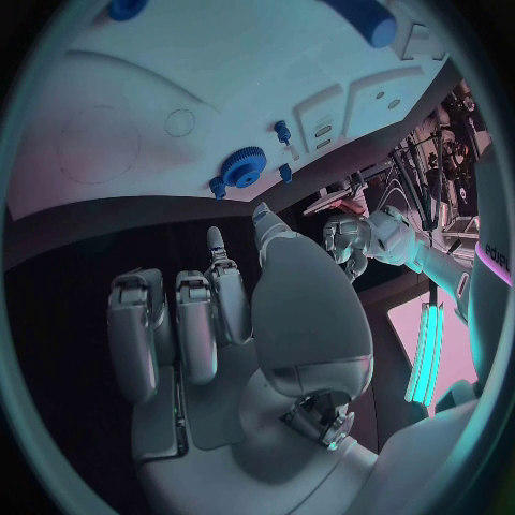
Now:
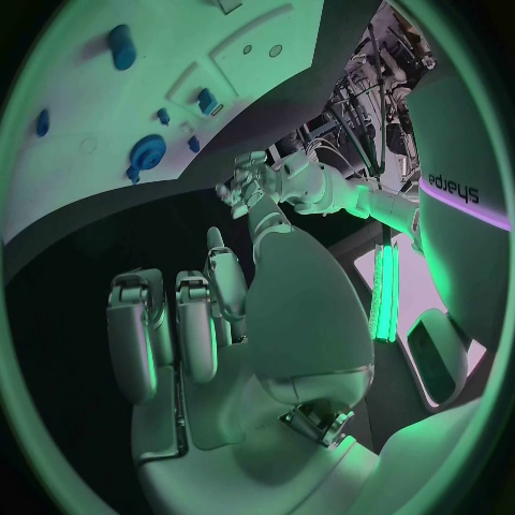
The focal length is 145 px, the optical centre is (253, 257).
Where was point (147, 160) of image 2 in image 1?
[244, 177]
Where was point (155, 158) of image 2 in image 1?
[251, 177]
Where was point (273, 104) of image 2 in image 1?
[358, 148]
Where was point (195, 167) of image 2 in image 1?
[268, 194]
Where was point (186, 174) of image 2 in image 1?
[258, 198]
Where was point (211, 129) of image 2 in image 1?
[304, 160]
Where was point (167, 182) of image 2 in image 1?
[239, 203]
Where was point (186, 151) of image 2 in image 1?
[273, 176]
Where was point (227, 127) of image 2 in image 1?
[316, 161]
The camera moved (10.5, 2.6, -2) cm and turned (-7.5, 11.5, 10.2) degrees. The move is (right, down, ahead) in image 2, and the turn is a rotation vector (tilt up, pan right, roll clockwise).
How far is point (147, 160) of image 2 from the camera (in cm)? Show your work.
Same point in image 1: (244, 177)
Lens distortion: too large to triangulate
Estimated depth: about 16.7 cm
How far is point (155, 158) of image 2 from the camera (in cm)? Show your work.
Same point in image 1: (251, 177)
Lens distortion: too large to triangulate
Estimated depth: about 17.6 cm
